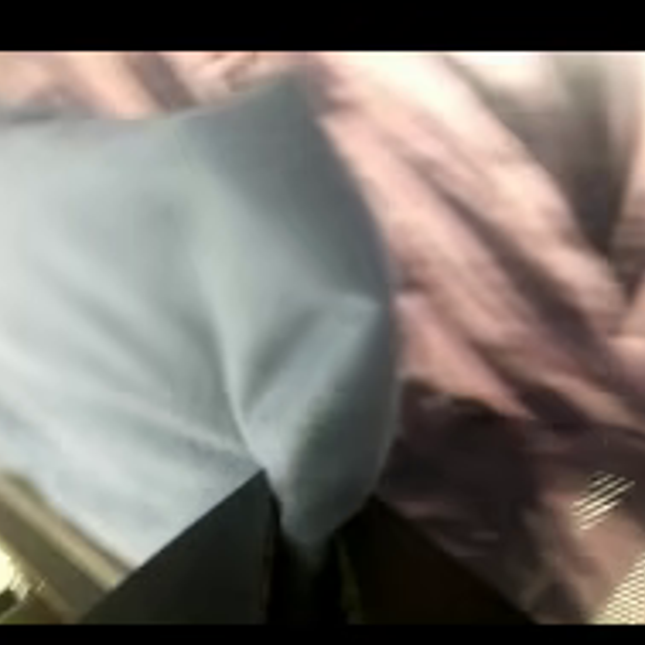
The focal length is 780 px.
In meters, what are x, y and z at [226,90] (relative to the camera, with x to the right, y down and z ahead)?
(-0.018, -0.044, 0.152)

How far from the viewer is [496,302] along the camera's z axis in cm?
12.9

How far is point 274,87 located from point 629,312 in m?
0.071

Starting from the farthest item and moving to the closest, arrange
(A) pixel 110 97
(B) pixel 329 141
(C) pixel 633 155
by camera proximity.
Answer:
(A) pixel 110 97, (B) pixel 329 141, (C) pixel 633 155

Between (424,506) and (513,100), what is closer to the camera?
(513,100)

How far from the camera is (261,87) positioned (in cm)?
14.4

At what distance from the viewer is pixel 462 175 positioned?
120mm

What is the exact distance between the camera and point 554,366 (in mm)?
127

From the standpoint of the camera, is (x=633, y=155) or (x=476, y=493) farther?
(x=476, y=493)

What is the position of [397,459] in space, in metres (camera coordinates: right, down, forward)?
(0.017, 0.032, 0.180)

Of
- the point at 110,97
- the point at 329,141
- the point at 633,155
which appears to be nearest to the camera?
the point at 633,155

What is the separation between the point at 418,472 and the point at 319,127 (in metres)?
0.080

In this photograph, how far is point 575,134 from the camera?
10.3cm

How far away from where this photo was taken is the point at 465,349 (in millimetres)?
142

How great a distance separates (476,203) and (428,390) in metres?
0.047

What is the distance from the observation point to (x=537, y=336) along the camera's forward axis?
12.7 centimetres

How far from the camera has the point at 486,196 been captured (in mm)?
119

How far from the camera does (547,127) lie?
0.346ft

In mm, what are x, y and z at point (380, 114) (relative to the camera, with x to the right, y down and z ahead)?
(9, -33, 126)

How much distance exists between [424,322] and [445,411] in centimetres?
2.1

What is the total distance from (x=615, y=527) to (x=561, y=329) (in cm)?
4.0

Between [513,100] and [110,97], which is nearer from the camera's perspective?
[513,100]
